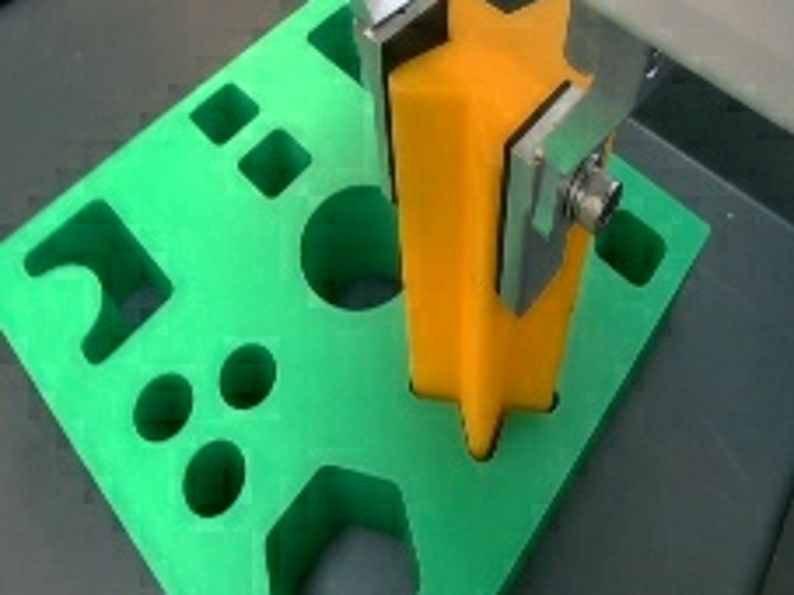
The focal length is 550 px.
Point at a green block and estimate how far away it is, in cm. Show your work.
Location: (180, 313)
Opposite edges: (40, 216), (542, 523)
Apparent size = sqrt((542 - 40)^2 + (523 - 216)^2) = 588 px
Physical size: about 23.6 cm
Depth = focal length * physical size / apparent size = 550 * 23.6 / 588 = 22.1 cm
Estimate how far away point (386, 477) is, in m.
0.195
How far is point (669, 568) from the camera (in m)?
0.231
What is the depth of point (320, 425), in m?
0.202
